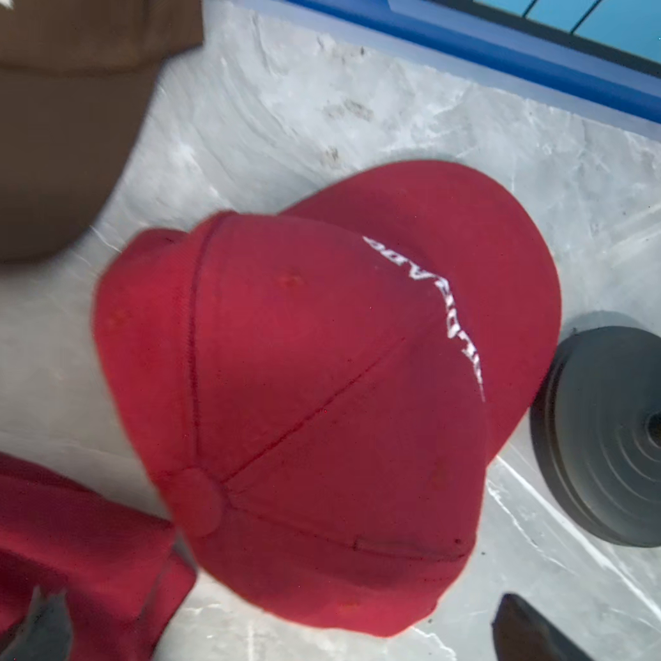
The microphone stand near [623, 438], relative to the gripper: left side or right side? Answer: right
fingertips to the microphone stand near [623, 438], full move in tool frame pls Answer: right by 180 millimetres; down by 42 millimetres; forward by 128 millimetres
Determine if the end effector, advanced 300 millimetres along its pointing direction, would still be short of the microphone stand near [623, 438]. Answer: nope
